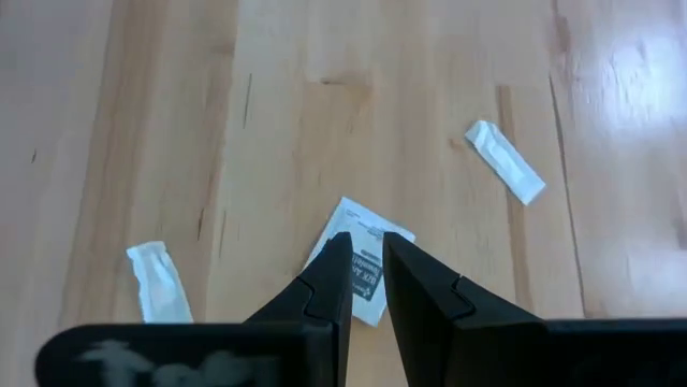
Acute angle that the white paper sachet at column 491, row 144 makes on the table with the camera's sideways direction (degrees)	51
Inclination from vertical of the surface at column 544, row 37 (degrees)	90
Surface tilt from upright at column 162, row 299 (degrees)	89
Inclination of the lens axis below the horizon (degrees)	74
